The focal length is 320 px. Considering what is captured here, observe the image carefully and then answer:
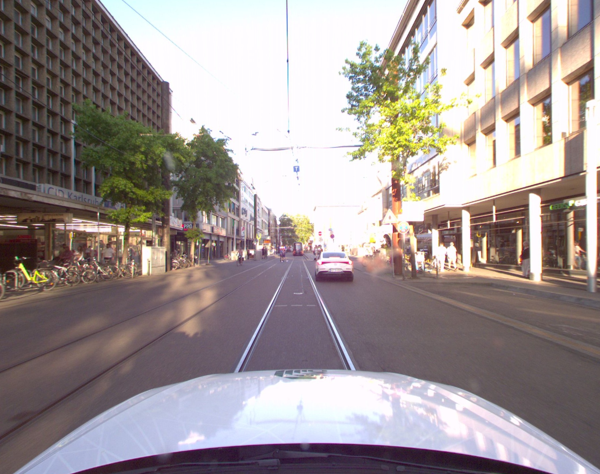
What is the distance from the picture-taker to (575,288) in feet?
35.9

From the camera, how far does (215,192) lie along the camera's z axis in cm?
2677

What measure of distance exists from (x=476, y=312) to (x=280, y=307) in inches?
193

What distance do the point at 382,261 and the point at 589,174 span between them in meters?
15.1

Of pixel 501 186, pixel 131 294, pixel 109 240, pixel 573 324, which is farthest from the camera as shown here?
pixel 109 240

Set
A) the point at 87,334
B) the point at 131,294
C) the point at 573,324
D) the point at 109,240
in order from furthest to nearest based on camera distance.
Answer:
the point at 109,240, the point at 131,294, the point at 573,324, the point at 87,334

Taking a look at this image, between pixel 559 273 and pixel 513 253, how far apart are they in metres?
4.83

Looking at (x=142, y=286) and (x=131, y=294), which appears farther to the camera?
(x=142, y=286)

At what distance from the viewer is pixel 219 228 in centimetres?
5333

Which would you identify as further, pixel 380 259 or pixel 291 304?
pixel 380 259

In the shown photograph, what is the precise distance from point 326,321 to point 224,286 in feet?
25.6

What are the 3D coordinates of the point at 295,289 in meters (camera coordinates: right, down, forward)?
(-0.18, 2.02, 12.44)

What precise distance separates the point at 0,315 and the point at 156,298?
3.68 metres

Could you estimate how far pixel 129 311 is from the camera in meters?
8.29

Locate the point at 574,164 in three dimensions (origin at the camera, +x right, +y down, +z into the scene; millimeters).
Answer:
(9442, -2461, 11321)

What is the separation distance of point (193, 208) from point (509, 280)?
2255 cm

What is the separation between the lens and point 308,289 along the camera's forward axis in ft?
41.1

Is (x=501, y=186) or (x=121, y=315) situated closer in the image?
(x=121, y=315)

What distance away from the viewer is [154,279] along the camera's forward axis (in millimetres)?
16297

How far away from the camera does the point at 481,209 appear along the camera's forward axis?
2119cm

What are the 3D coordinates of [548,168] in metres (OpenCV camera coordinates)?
(9.44, -2.57, 12.51)

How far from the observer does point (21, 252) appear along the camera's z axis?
17.3 m

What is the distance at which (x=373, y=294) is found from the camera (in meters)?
10.9
